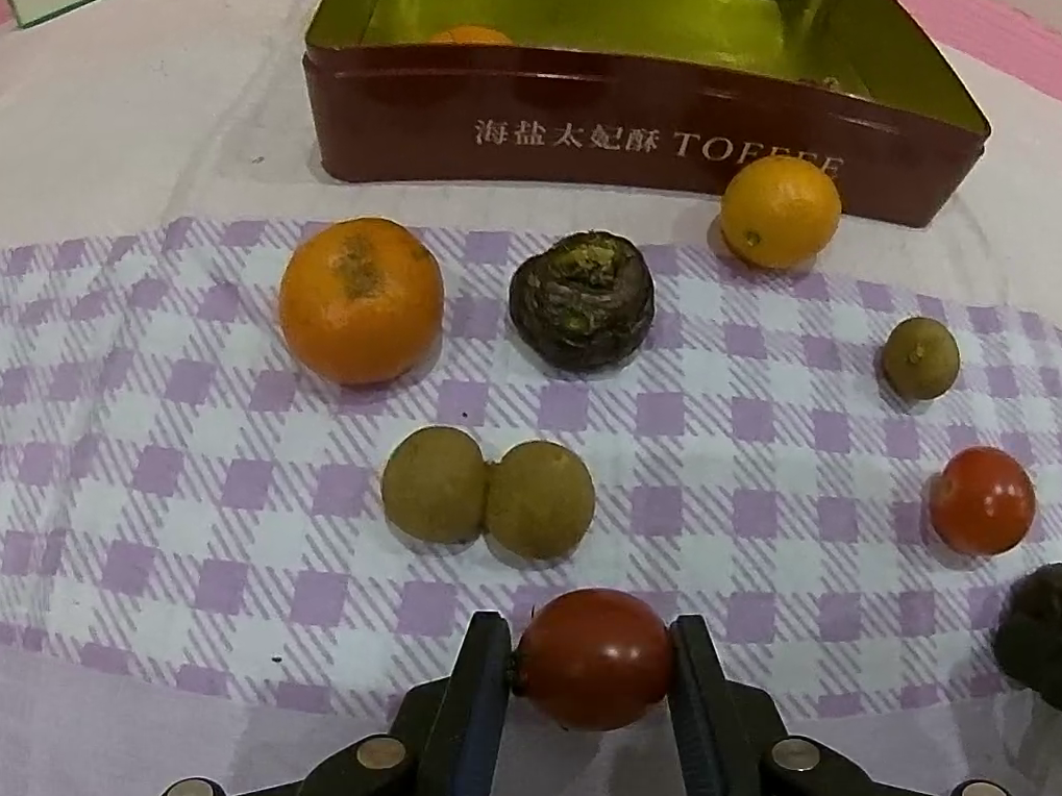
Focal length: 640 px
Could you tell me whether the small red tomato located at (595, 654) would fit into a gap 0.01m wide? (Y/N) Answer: N
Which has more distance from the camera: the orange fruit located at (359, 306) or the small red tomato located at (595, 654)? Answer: the orange fruit
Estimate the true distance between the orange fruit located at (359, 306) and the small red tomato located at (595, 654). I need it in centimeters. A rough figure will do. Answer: ~9cm
